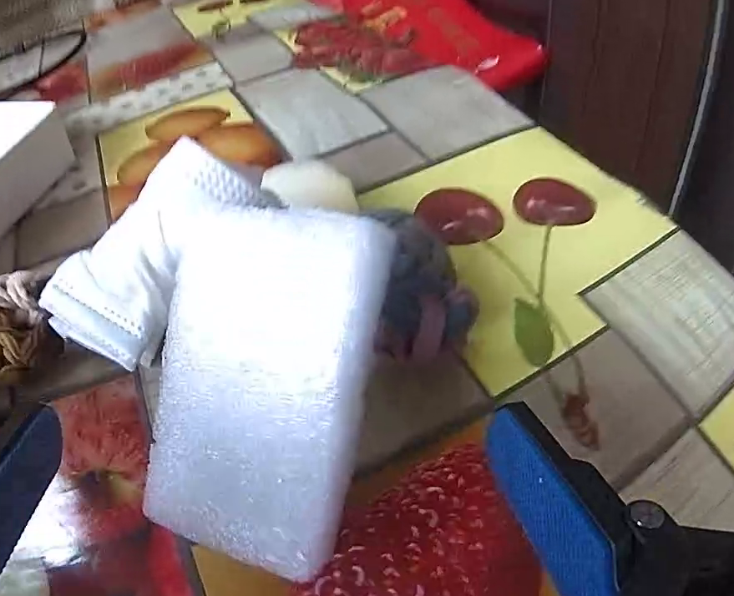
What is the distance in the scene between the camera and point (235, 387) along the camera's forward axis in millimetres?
112

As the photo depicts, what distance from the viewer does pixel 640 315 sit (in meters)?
0.173

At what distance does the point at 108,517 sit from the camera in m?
0.130

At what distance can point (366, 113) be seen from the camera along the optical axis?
0.894 ft

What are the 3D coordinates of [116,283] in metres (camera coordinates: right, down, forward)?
(-0.079, -0.004, 0.150)

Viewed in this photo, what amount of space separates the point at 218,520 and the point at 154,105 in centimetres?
29.1

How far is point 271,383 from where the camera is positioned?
0.110 metres

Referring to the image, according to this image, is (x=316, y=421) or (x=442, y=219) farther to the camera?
(x=442, y=219)

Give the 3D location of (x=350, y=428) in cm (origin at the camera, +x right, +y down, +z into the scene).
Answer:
(-0.3, 2.8, 10.7)

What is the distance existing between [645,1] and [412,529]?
33.9 centimetres

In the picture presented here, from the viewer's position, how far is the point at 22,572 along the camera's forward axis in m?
0.114

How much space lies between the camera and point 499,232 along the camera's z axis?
0.678ft

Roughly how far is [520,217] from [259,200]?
118 millimetres

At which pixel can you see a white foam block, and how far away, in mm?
(272,385), 110 mm

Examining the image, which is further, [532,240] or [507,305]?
[532,240]

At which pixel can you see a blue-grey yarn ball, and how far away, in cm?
(427,297), 14.0 cm

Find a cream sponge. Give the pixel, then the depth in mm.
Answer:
[310,189], 197 mm

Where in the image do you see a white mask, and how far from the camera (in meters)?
(122, 285), 0.150 meters

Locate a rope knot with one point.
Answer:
(9, 330)

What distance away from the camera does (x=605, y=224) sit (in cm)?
20.5

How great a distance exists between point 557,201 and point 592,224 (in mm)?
21

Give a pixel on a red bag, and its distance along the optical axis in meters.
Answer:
[431, 26], 0.591 meters
